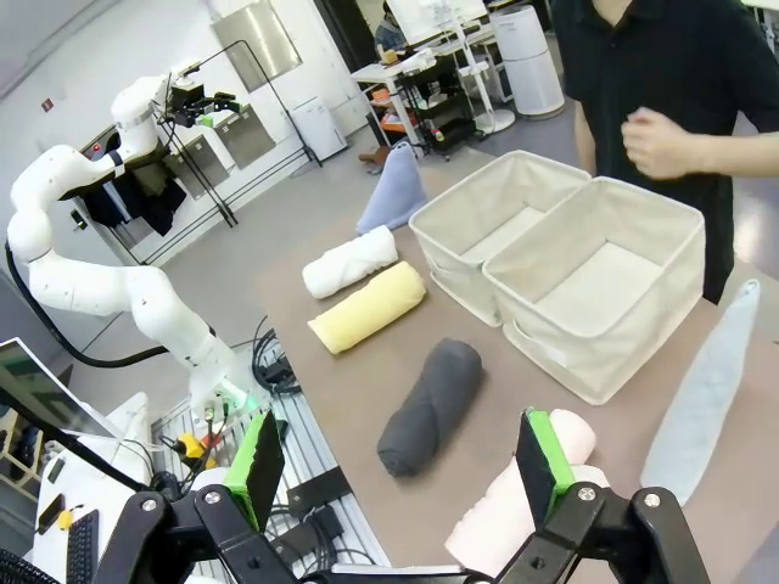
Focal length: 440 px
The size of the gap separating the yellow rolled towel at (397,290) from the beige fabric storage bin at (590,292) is 17.6 centimetres.
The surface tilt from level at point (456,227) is 85 degrees.
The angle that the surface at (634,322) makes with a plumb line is 4 degrees.
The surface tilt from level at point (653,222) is 83 degrees.
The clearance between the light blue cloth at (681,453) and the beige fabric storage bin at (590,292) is 9.2 centimetres.
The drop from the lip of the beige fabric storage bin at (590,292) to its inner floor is 13.8 centimetres.
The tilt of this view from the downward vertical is 53 degrees.
